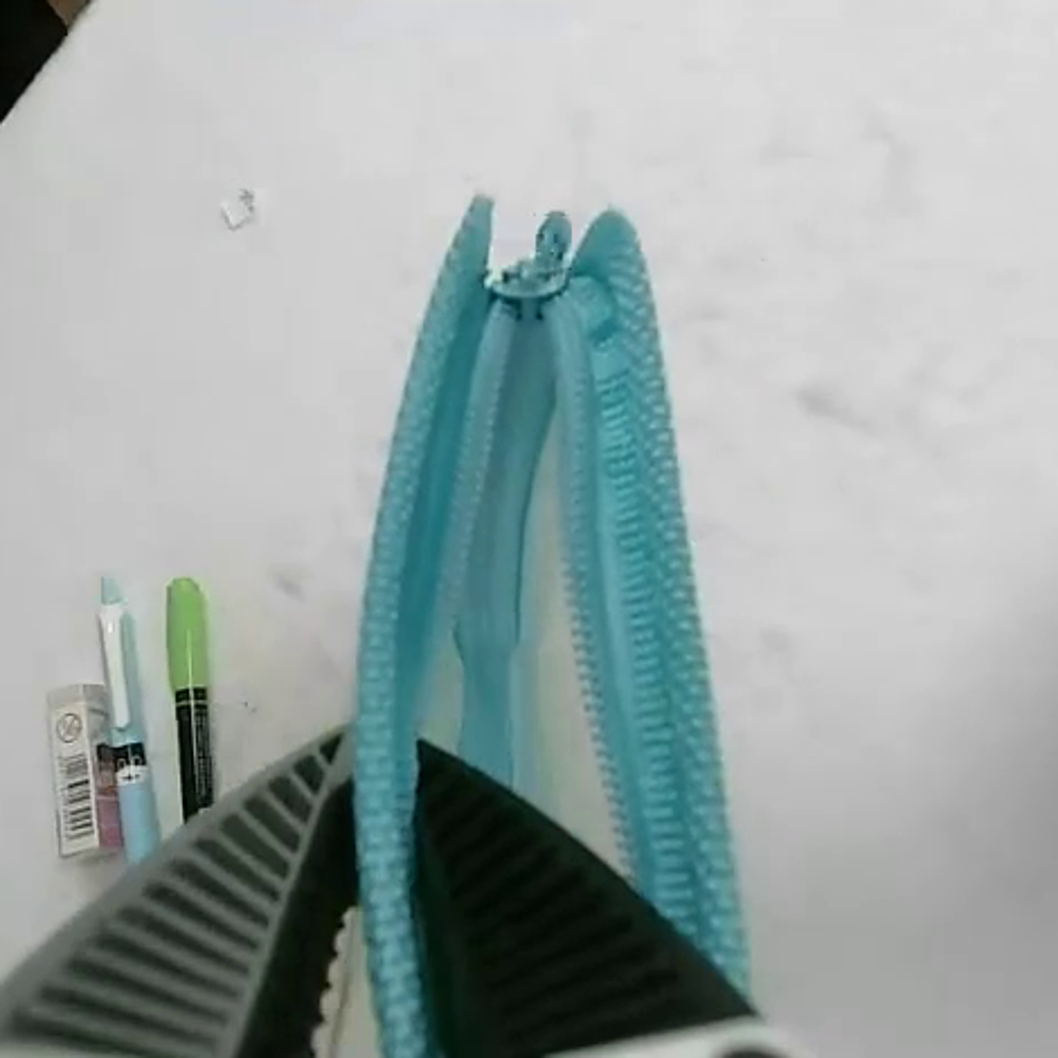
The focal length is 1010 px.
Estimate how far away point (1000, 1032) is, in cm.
25.6
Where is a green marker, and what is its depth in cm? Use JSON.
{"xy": [185, 696], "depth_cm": 35.1}
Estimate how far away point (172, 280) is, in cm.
41.1
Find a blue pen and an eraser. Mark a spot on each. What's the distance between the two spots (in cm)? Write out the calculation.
Blue pen: at (124, 725), depth ~ 35.6 cm
Eraser: at (79, 773), depth ~ 35.3 cm
Offset across the image ~ 2.2 cm
Depth offset = 35.6 - 35.3 = 0.3 cm
Distance = sqrt(offset across the image**2 + depth offset**2) = sqrt(2.2**2 + 0.3**2) = 2.2 cm
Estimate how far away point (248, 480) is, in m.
0.375
